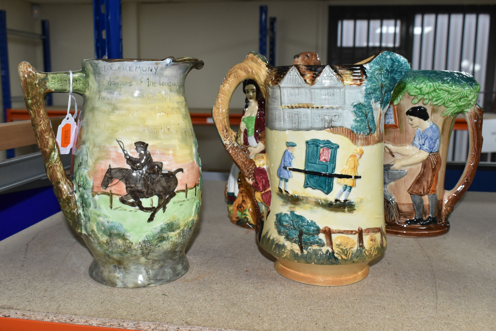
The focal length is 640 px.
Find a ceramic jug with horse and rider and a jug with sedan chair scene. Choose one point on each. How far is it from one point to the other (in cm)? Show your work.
Ceramic jug with horse and rider: pixel (122, 173), depth ≈ 59.0 cm
Jug with sedan chair scene: pixel (313, 159), depth ≈ 59.9 cm
Gap across the image ≈ 17.8 cm
Depth gap = 59.9 - 59.0 = 0.9 cm
Total distance = √(gap across the image² + depth gap²) = √(17.8² + 0.9²) = 17.8 cm
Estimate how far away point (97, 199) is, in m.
0.60
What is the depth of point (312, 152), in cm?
59.9
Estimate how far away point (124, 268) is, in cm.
63.2
